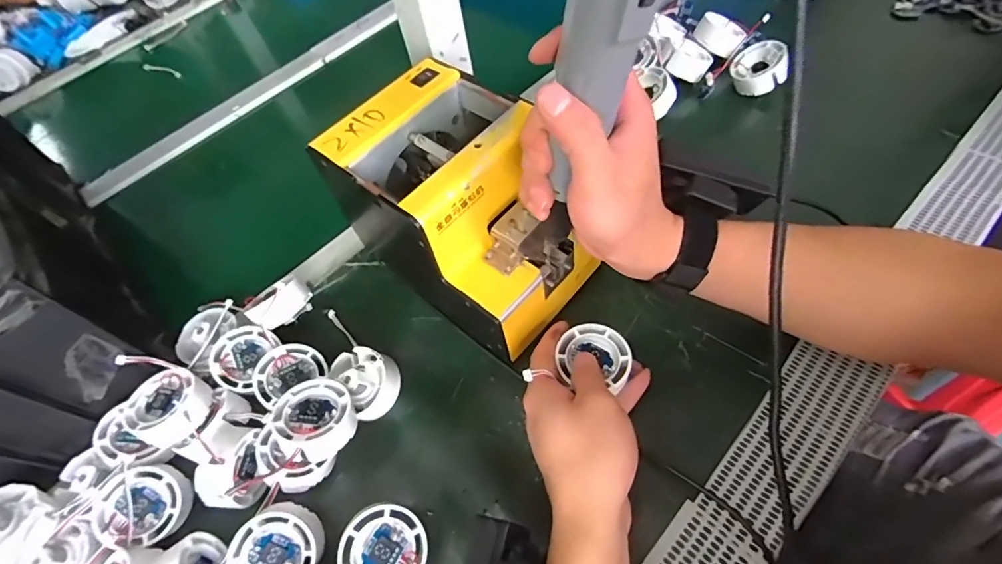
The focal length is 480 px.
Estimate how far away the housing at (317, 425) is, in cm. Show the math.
Edges: (278, 443), (351, 398)
Real span ≈ 6.1 cm
Span in pixels = sqrt((351 - 278)^2 + (443 - 398)^2) = 86 px
Distance = focal length * real span / span in pixels = 480 * 6.1 / 86 = 34.0 cm
